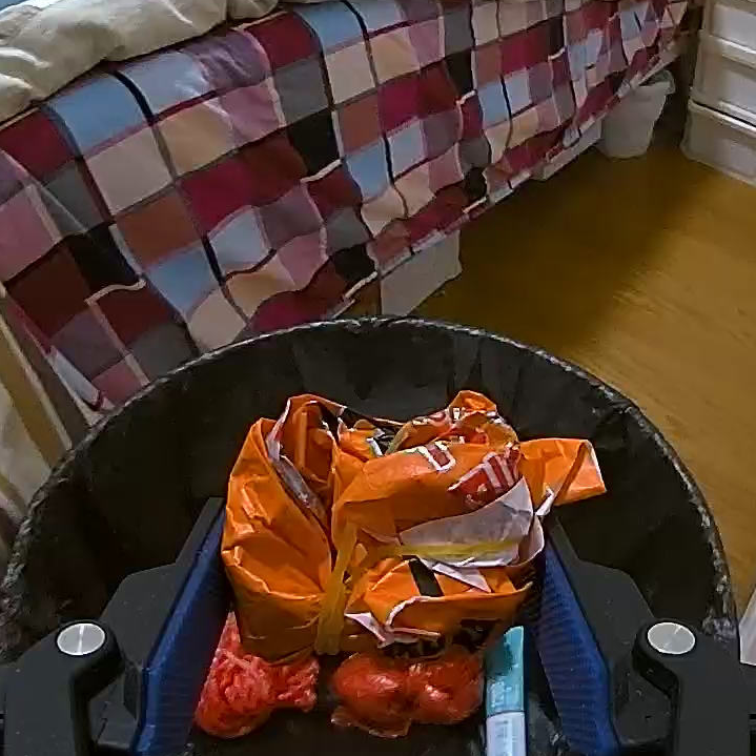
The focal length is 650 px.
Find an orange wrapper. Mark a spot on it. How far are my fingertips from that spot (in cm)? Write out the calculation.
Where the fingertips would meet: at (384, 532), depth ≈ 12.9 cm
Orange wrapper: at (368, 531), depth ≈ 9.5 cm
Forward = object depth − fingertip depth = 9.5 − 12.9 = -3.4 cm
Right of the fingertips ≈ -0.3 cm
Down from the fingertips ≈ -1.0 cm
Total distance = √(forward² + right² + down²) = √((-3.4)² + (-0.3)² + (-1.0)²) = 3.6 cm
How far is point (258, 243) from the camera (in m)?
0.627
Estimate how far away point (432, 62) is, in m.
0.730
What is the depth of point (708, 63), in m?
1.357
